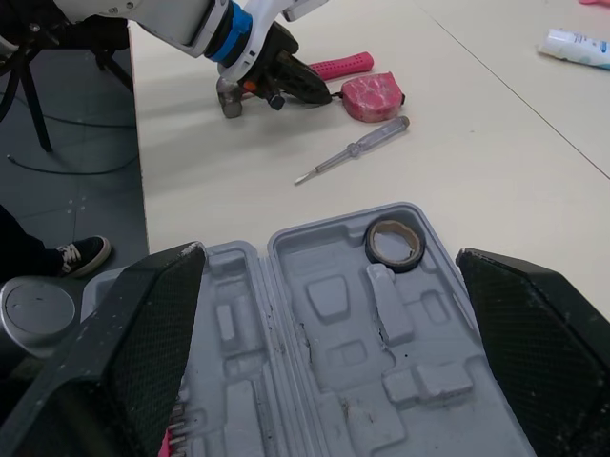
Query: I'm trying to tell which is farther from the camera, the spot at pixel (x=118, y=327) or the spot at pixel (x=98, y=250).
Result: The spot at pixel (x=98, y=250)
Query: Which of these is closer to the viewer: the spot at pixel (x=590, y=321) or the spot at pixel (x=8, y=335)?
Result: The spot at pixel (x=590, y=321)
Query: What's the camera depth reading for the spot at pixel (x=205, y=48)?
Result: 0.292 m
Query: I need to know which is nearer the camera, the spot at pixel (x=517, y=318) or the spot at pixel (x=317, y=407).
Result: The spot at pixel (x=517, y=318)
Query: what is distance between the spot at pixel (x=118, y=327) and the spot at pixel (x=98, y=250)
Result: 1.202 m
